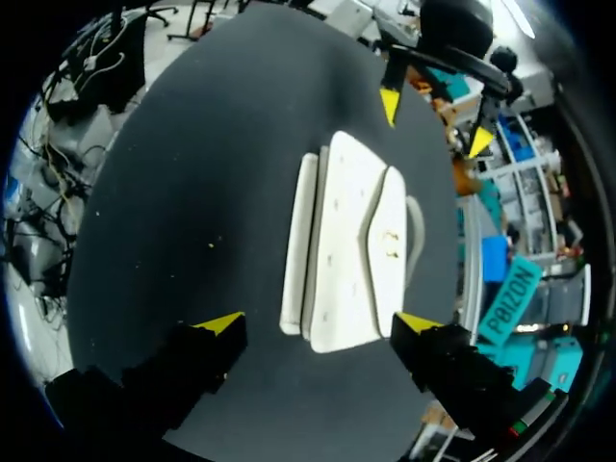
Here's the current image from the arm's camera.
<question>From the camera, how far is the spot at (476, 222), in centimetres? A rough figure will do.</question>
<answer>69 centimetres</answer>
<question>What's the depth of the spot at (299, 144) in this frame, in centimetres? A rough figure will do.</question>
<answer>22 centimetres</answer>
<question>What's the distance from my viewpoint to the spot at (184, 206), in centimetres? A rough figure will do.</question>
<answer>15 centimetres</answer>
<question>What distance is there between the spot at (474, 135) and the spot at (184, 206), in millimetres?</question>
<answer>282 millimetres</answer>
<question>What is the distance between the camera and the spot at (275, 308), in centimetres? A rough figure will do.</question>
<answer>19 centimetres</answer>
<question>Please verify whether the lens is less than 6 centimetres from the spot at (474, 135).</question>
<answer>no</answer>
